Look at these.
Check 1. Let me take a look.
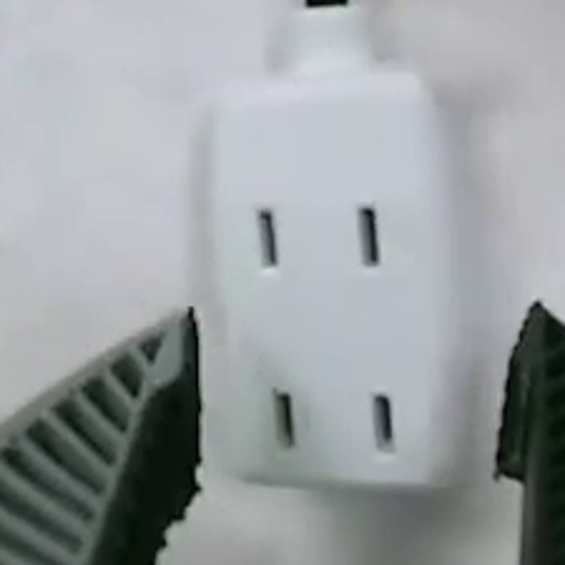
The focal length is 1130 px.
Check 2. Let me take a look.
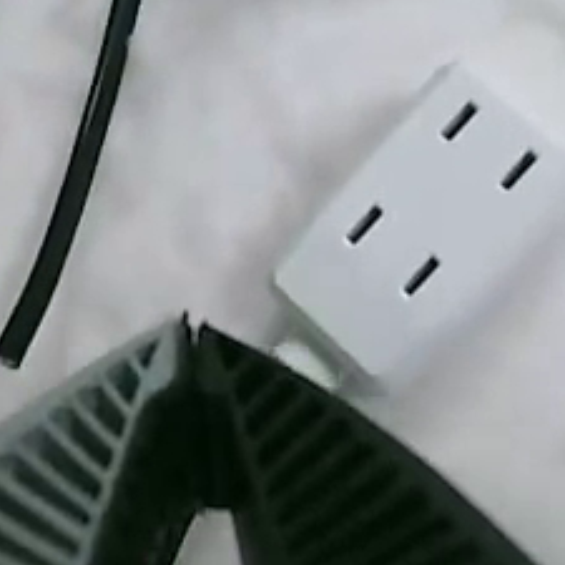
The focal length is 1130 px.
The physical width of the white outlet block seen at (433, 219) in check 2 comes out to 0.030m.
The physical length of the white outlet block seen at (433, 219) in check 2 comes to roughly 0.048m.
